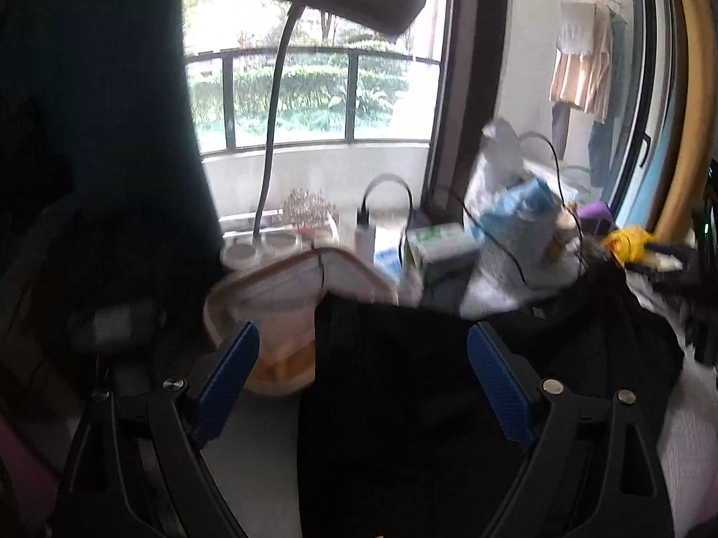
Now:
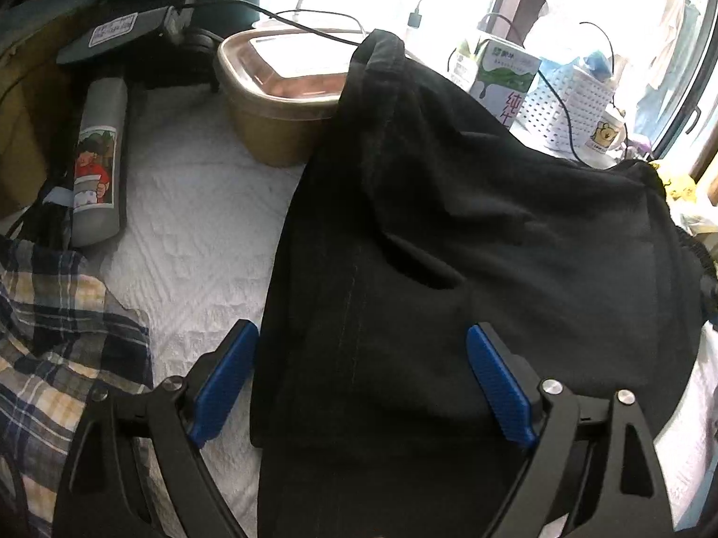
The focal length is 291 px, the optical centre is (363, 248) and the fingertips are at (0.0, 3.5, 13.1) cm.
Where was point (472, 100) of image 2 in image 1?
[422, 312]
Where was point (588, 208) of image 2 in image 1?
[542, 355]
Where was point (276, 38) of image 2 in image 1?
[248, 293]
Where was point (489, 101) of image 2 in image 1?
[438, 296]
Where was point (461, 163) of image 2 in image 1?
[421, 379]
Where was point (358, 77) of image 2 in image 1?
[325, 353]
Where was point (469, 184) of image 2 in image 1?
[431, 395]
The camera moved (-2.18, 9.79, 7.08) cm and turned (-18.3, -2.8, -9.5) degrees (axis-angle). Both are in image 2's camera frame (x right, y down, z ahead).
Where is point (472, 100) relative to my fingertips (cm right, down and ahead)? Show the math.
Same point in image 1: (422, 312)
Lens distortion: too large to triangulate
Estimated depth ~ 18.7 cm
Right of the camera ~ 8.2 cm
Down from the camera ~ -11.2 cm
From the fingertips = (right, down, depth) - fingertips = (8.2, -11.2, 18.7) - (0.0, 3.5, 13.1) = (8.2, -14.7, 5.6) cm
Between the fingers? no
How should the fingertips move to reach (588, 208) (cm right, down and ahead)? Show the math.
Same point in image 1: (542, 355)
Lens distortion: too large to triangulate
Estimated depth ~ 18.8 cm
Right of the camera ~ 18.8 cm
Down from the camera ~ -3.4 cm
From the fingertips = (right, down, depth) - fingertips = (18.8, -3.4, 18.8) - (0.0, 3.5, 13.1) = (18.8, -6.9, 5.7) cm
Between the fingers? no
